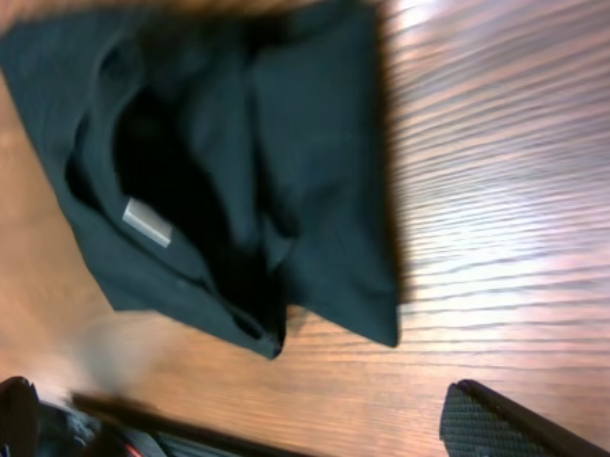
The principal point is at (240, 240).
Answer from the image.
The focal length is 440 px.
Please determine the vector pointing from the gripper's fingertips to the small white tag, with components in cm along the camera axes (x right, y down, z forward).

[-4.5, -4.6, 10.5]

